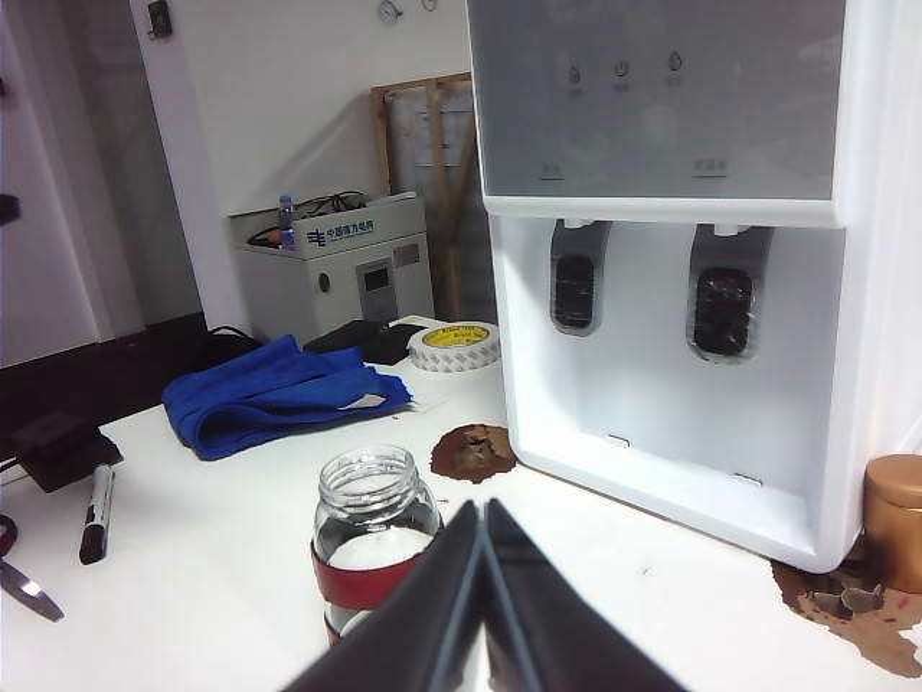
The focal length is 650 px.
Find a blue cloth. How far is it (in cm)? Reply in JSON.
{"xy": [272, 394], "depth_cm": 62.4}
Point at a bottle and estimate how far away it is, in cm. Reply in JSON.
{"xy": [373, 526], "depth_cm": 28.2}
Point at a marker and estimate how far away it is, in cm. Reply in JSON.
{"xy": [95, 512], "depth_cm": 50.6}
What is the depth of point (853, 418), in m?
0.330
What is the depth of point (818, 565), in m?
0.364
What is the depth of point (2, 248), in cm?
301.7
